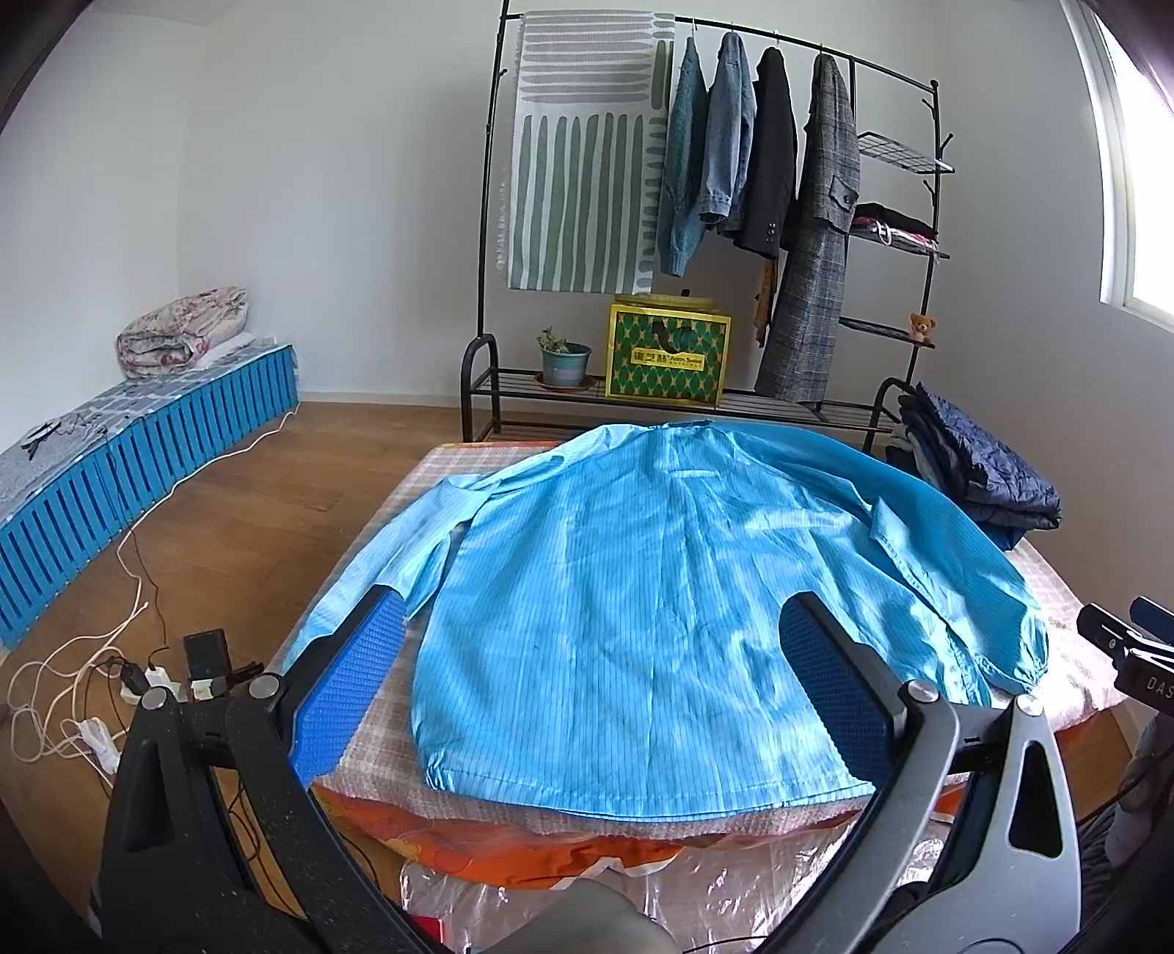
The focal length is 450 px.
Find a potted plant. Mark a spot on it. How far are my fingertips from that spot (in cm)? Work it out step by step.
Where the fingertips would meet: at (586, 583), depth ≈ 13.1 cm
Potted plant: at (564, 359), depth ≈ 129.0 cm
Ahead = object depth - fingertip depth = 129.0 - 13.1 = 115.9 cm
Right of the fingertips ≈ -6.6 cm
Down from the fingertips ≈ -34.4 cm
Distance = √(ahead² + right² + down²) = √(115.9² + (-6.6)² + (-34.4)²) = 121.1 cm
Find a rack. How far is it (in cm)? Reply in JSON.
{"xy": [837, 415], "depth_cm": 136.9}
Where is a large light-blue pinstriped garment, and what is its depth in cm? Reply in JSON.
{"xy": [601, 664], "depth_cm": 39.2}
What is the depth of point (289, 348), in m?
1.693
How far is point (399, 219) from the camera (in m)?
1.474
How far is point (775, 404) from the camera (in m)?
1.389
